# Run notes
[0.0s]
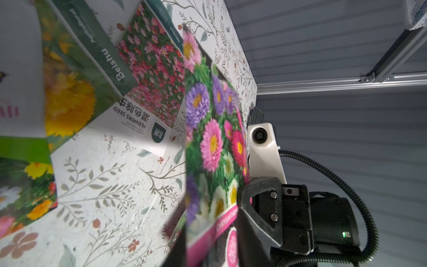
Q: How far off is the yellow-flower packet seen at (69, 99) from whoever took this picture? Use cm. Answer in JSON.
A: {"result_cm": 12.4}
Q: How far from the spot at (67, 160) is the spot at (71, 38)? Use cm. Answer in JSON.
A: {"result_cm": 9.5}
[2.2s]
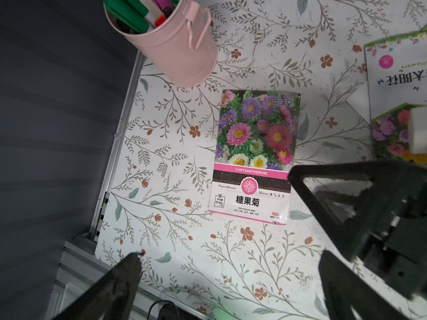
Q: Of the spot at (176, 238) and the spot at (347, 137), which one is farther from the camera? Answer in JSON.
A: {"result": "spot at (176, 238)"}
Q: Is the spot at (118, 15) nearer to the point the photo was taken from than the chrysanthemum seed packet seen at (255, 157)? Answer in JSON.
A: {"result": true}
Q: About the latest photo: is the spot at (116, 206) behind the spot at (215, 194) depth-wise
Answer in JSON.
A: {"result": true}
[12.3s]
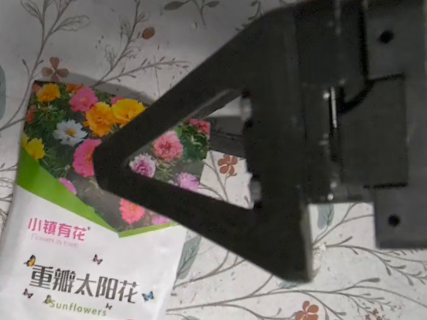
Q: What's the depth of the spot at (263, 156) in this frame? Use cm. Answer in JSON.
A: {"result_cm": 12.1}
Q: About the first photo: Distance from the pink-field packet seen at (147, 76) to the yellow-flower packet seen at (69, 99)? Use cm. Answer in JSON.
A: {"result_cm": 8.6}
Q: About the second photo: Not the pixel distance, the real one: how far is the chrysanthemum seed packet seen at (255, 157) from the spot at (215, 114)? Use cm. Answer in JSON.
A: {"result_cm": 8.7}
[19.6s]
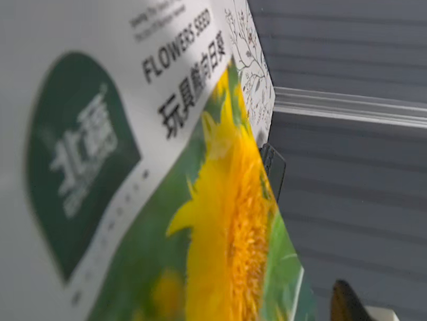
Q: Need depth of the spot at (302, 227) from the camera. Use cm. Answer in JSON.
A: {"result_cm": 70.2}
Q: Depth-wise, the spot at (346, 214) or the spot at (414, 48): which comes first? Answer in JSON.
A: {"result": "spot at (414, 48)"}
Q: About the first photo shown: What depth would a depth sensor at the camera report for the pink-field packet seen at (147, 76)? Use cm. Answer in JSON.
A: {"result_cm": 19.0}
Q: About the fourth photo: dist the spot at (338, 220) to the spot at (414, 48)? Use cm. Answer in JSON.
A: {"result_cm": 32.7}
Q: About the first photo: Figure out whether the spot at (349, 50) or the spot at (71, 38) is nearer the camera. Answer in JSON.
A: {"result": "spot at (71, 38)"}
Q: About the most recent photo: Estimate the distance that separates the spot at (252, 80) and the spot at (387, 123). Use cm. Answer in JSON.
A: {"result_cm": 35.1}
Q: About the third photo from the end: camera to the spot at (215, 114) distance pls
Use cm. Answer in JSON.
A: {"result_cm": 27.8}
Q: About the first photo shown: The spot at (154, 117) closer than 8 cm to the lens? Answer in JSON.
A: {"result": false}
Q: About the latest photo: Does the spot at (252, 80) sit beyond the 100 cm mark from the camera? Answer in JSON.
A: {"result": false}
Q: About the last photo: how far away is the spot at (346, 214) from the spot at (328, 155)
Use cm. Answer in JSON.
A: {"result_cm": 11.5}
